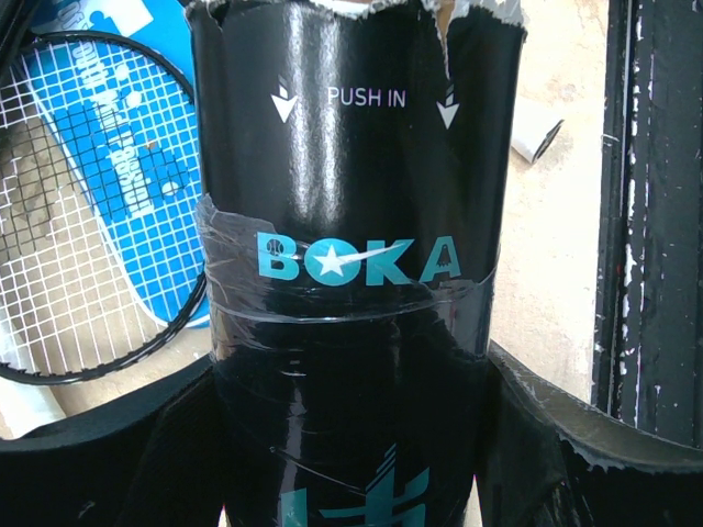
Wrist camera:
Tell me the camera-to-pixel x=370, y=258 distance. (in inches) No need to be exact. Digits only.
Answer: 3
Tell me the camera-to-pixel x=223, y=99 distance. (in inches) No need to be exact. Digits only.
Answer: 3
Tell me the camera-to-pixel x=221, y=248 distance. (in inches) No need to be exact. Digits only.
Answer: 3
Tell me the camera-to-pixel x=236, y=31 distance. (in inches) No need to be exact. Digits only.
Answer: 3
